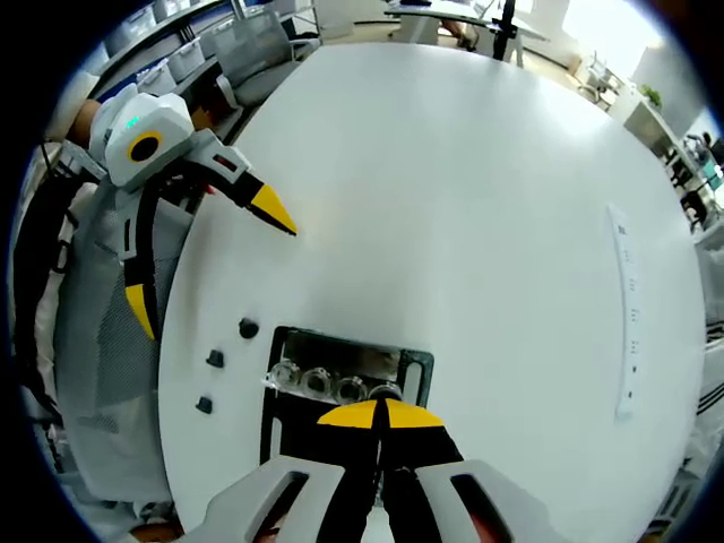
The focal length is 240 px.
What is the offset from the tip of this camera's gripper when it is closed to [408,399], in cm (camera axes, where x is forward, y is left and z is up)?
(5.2, -2.5, -3.0)

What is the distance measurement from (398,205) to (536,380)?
221 mm

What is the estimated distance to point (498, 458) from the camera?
0.529 ft

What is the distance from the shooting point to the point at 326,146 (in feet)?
0.844

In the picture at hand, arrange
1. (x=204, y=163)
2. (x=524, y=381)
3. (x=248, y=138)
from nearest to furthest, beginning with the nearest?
(x=204, y=163) → (x=524, y=381) → (x=248, y=138)

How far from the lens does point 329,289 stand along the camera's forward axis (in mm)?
213

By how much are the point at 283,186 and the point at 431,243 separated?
177 mm

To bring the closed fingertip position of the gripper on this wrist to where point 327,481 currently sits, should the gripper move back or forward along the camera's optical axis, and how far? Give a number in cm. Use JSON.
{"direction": "back", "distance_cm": 8.0}

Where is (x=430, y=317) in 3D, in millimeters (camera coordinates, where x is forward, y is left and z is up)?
(201, -49, -27)

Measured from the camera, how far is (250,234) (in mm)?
233

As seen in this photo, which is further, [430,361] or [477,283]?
[477,283]

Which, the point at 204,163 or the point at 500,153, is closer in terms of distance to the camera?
the point at 204,163

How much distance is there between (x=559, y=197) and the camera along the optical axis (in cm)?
22.2

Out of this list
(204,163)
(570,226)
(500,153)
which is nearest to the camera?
(204,163)

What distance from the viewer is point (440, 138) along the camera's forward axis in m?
0.251

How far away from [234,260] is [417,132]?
266 mm

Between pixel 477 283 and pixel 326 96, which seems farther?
pixel 326 96

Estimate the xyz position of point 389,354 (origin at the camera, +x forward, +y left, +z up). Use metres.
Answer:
(0.152, -0.011, -0.045)

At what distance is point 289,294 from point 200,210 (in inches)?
7.53

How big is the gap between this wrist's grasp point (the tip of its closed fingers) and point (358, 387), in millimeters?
20

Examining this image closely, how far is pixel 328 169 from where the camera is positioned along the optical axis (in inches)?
9.72

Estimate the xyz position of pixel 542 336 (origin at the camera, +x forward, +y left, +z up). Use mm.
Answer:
(187, -164, -49)

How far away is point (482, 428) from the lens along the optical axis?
0.172 metres

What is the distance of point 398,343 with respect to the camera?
19.7 centimetres

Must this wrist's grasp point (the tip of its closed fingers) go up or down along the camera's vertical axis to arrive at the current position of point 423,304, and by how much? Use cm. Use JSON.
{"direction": "up", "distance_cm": 4.5}

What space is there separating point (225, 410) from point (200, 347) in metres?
0.072

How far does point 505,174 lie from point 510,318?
17.0 centimetres
